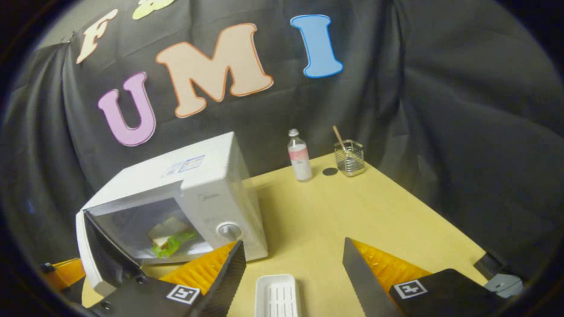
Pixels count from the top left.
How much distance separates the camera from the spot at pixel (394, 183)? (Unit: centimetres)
51.1 cm
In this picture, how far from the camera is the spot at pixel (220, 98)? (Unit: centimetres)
62.5 cm
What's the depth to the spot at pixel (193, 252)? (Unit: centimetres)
38.0 cm
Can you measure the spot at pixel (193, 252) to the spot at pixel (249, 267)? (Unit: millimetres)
143 mm
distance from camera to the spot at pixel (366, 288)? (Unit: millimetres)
77 mm
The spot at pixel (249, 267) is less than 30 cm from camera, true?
No
